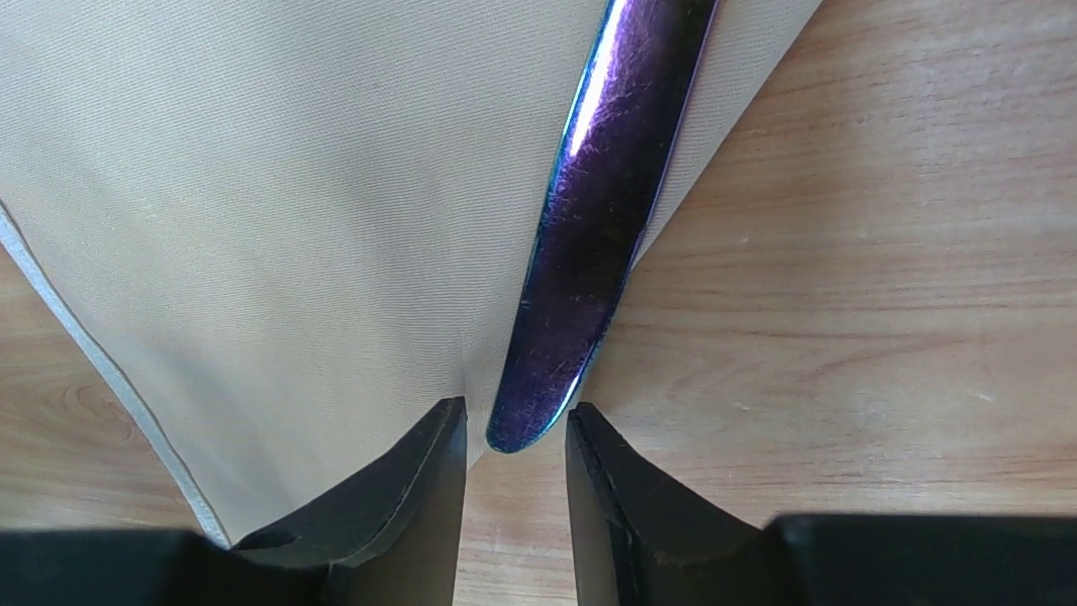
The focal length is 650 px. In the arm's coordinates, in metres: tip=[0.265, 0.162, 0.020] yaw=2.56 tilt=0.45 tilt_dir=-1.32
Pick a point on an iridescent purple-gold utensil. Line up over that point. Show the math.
Iridescent purple-gold utensil: at (639, 74)
Spot straight below the gripper: (516, 410)
Offset right in the picture ≈ 0.022 m
Offset up in the picture ≈ 0.076 m
Picture right, in the arm's axes = (cos(yaw), sin(yaw)) = (cos(2.56), sin(2.56)) = (-0.836, 0.549)
Picture up, in the arm's axes = (-sin(yaw), cos(yaw)) = (-0.549, -0.836)
Move = offset right × picture right + offset up × picture up = 0.022 × (-0.836, 0.549) + 0.076 × (-0.549, -0.836) = (-0.060, -0.051) m
New position = tip + move = (0.265, 0.162) + (-0.060, -0.051) = (0.205, 0.111) m
Distance to move = √((-0.060)² + (-0.051)²) = 0.079 m
Lined up before moving (within 0.02 m)? 0.079 ≥ 0.02, so no
